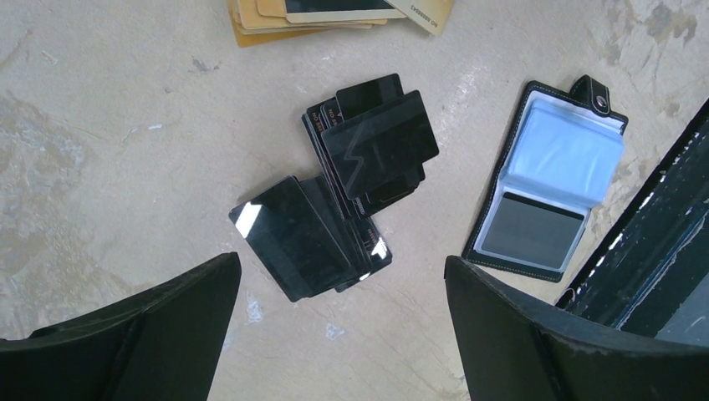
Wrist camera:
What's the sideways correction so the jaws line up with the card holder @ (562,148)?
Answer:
6.8 inches to the right
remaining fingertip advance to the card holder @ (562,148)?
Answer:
Around 5.8 inches
